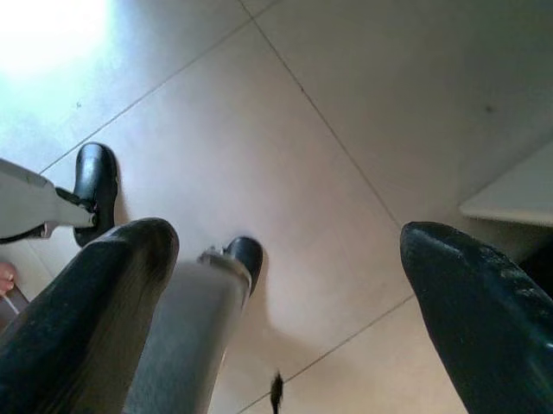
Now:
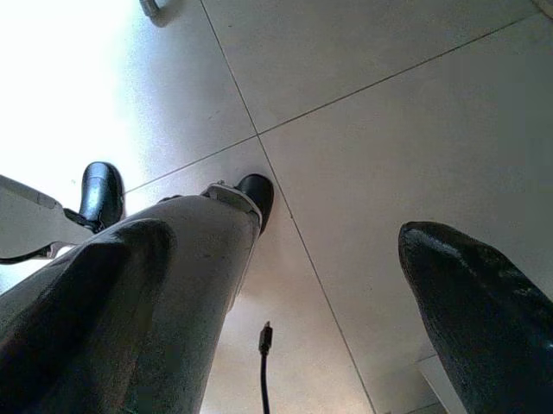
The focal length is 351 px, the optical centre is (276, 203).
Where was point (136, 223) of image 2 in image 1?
on the gripper
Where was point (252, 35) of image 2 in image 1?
out of view
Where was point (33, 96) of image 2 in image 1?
[20, 19]
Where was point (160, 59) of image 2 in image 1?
out of view
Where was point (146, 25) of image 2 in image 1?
out of view
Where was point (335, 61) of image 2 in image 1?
out of view
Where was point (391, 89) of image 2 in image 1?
out of view
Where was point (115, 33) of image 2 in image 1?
out of view
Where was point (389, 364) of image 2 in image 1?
[437, 216]
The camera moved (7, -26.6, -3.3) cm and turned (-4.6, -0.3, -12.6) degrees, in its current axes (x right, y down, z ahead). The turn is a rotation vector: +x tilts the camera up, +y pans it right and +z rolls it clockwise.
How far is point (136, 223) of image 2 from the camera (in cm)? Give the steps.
Match in image 1: it moves with the camera, so can't triangulate
Depth by eye ~ 9.3 cm
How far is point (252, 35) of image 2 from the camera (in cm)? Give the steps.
Match in image 1: out of view, so can't triangulate
Depth by eye ~ 57.6 cm
